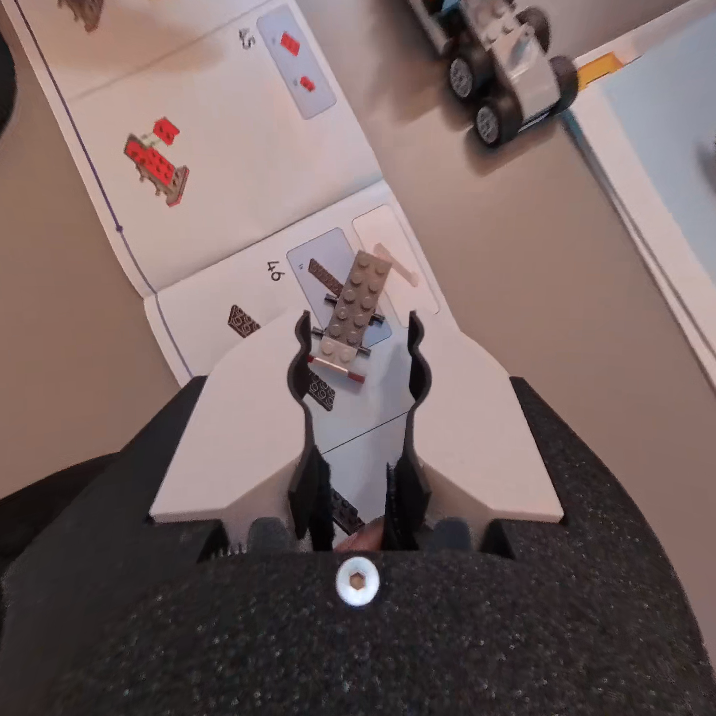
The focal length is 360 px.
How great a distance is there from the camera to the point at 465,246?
16.2cm

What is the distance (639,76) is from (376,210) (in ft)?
0.438

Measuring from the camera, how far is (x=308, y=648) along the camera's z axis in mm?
47

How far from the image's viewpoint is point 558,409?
163mm

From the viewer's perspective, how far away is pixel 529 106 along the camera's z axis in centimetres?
13.9

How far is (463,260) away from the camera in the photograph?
0.162 meters

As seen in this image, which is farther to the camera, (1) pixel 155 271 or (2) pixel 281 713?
(1) pixel 155 271

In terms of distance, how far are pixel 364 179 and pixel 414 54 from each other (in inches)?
2.52

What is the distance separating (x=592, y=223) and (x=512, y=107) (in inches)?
2.49

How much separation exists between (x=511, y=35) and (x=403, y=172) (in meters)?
0.065

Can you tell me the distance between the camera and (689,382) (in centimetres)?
15.9

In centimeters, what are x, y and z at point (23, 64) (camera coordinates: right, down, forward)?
(-16.2, -14.3, 16.6)

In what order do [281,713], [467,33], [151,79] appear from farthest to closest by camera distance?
[151,79] → [467,33] → [281,713]

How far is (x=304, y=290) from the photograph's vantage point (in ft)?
0.542

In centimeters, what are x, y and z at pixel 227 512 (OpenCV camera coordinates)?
(-2.3, 2.7, 6.5)

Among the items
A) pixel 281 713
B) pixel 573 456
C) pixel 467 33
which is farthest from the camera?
pixel 467 33

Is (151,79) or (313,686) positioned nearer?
(313,686)

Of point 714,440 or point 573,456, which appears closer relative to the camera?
point 573,456

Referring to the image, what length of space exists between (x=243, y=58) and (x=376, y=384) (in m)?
0.167

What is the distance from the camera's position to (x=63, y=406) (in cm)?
17.4

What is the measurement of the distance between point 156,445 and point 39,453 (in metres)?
0.149

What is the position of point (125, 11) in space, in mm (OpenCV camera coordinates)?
(-112, -167, 163)

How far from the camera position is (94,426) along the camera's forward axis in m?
0.173
